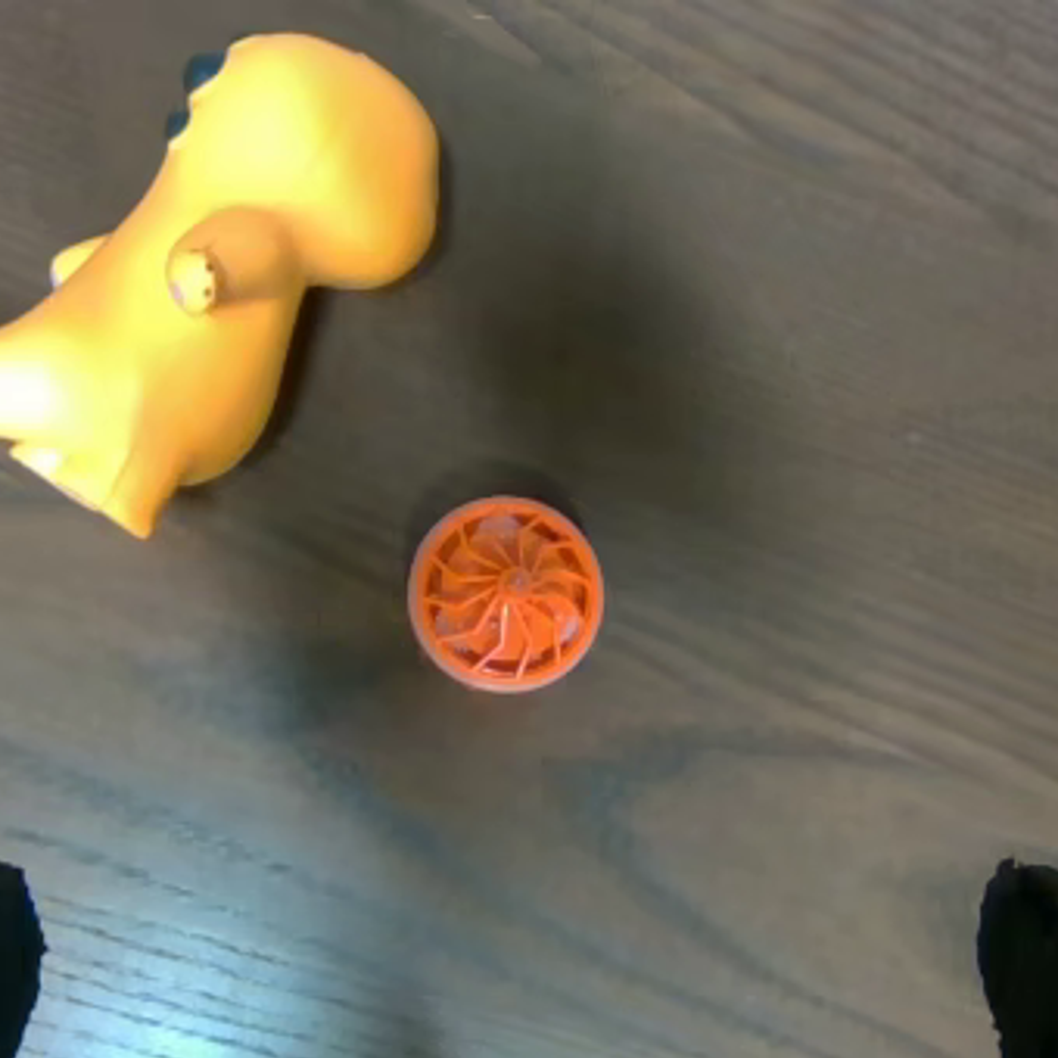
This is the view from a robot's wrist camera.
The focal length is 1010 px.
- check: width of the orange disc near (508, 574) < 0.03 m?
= no
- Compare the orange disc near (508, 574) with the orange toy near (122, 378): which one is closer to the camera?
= orange toy
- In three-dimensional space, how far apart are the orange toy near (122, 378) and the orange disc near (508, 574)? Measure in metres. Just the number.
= 0.104
